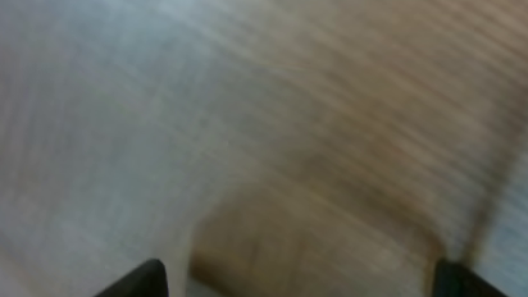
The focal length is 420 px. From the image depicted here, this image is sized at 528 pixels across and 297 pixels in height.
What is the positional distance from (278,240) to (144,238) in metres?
0.03

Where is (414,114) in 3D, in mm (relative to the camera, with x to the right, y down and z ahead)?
(34, -8, 90)

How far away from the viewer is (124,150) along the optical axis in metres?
0.10

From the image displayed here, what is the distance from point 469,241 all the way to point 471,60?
4.2cm

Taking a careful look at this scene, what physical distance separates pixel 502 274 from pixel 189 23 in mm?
93

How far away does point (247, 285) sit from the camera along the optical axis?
10.7 centimetres

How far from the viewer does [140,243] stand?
0.362 ft

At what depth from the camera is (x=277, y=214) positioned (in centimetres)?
10.1

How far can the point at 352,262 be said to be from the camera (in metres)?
0.10

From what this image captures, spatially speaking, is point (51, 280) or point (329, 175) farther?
point (51, 280)

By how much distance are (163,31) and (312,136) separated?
0.04m

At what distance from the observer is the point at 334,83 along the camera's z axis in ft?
0.30

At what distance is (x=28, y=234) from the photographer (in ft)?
0.38

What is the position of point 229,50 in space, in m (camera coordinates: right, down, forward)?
(-0.007, -0.022, 0.095)

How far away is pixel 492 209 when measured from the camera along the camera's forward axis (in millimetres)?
91

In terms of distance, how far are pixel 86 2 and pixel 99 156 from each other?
0.120ft

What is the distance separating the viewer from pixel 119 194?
0.356 feet

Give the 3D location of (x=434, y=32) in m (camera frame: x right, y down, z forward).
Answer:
(0.037, -0.025, 0.085)

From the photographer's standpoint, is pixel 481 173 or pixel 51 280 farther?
pixel 51 280

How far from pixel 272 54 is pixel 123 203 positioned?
0.173 feet

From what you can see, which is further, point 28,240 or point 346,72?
point 28,240
